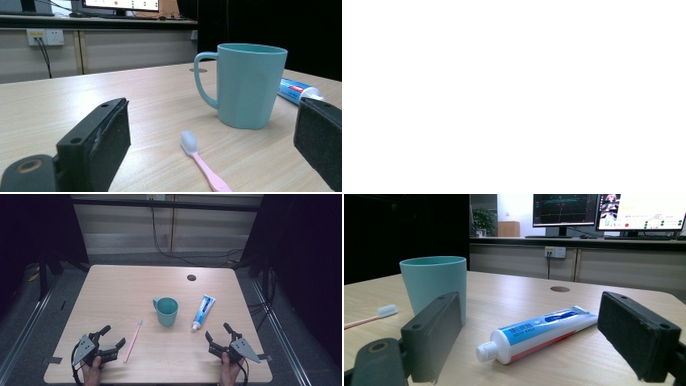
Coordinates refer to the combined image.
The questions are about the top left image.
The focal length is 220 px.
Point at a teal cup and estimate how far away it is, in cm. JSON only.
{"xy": [247, 83], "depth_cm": 25.8}
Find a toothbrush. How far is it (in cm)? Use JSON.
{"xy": [214, 180], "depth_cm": 18.8}
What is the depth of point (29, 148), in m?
0.22
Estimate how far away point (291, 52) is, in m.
1.28
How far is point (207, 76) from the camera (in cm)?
53.1
